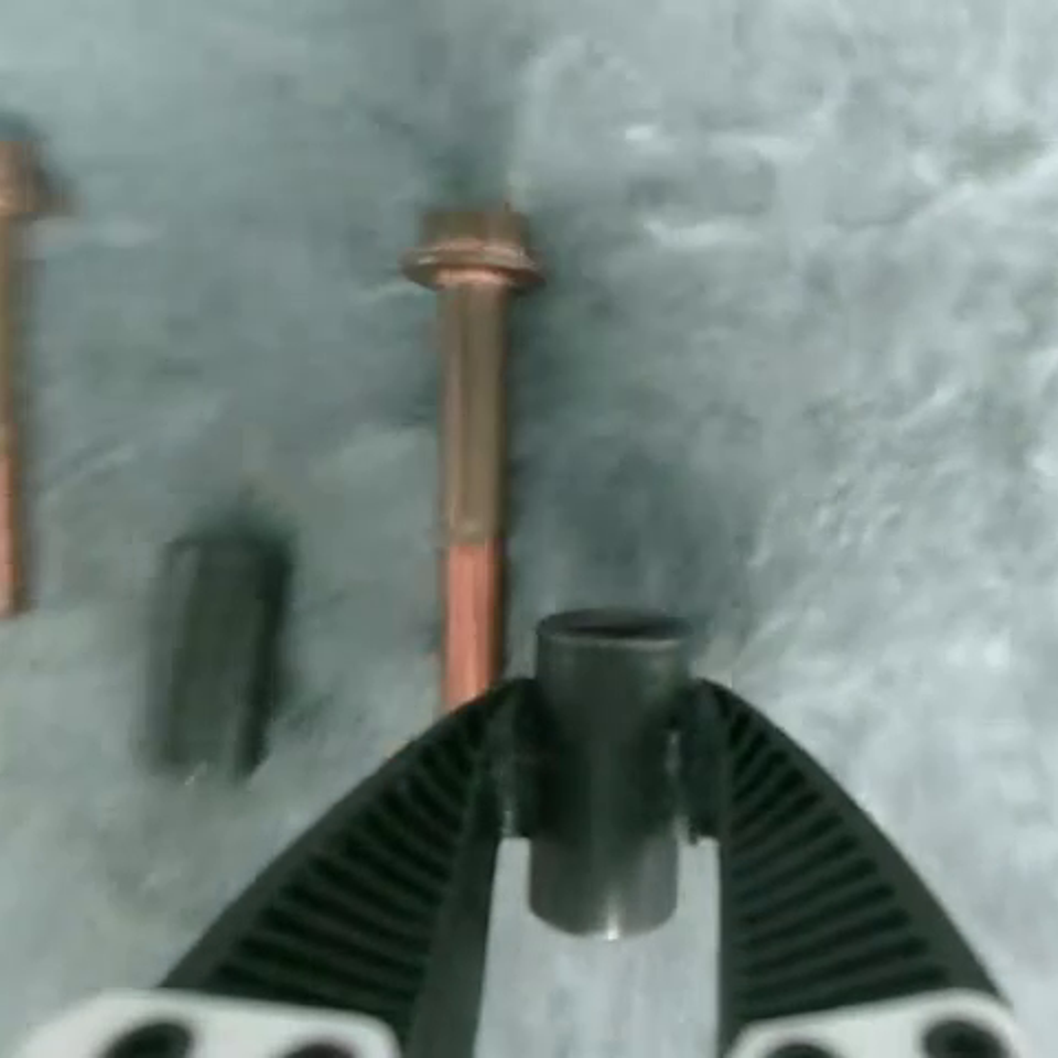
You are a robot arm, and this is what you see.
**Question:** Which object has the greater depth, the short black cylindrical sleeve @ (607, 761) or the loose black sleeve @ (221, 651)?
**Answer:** The loose black sleeve is further.

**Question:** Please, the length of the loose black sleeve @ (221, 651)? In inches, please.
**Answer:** That's around 1.6 in.

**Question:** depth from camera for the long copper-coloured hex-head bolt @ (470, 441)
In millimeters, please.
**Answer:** The depth is 151 mm.

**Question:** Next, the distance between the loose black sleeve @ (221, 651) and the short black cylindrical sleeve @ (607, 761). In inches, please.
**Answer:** Looks like 2.9 in.

